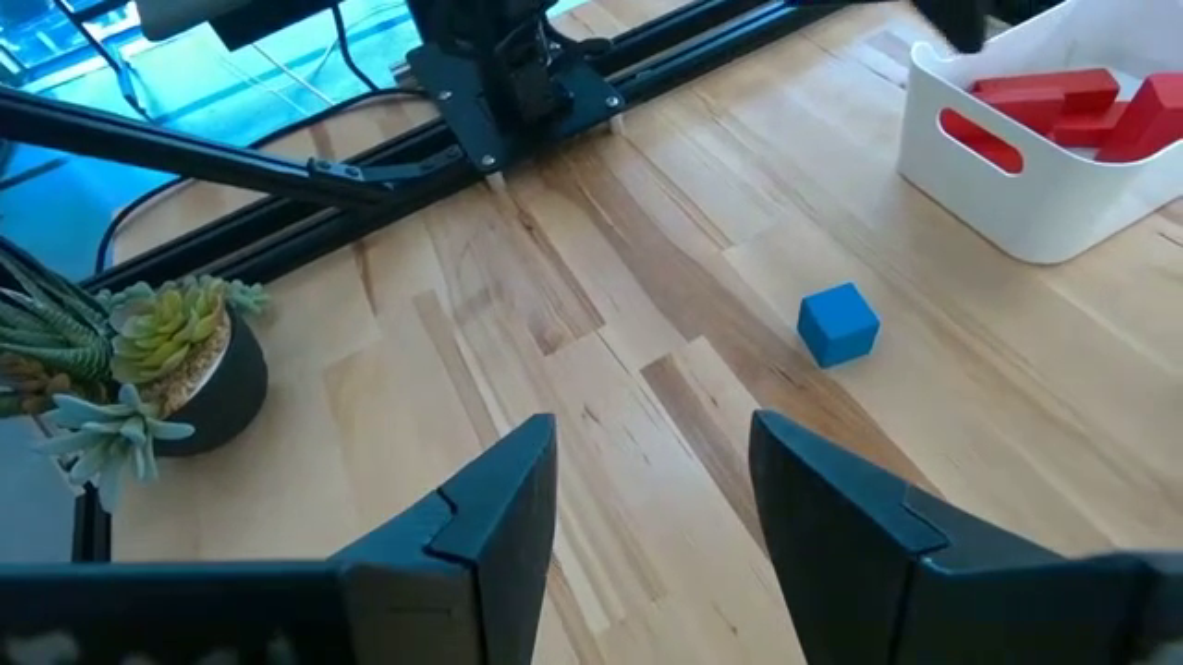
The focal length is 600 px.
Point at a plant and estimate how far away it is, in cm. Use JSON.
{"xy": [108, 436], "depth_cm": 28.8}
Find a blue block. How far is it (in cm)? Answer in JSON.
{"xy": [836, 320], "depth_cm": 31.5}
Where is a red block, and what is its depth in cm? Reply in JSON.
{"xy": [1148, 130], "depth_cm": 32.6}
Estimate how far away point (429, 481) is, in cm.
33.6
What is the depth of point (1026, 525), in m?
0.271
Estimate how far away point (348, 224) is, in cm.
45.6
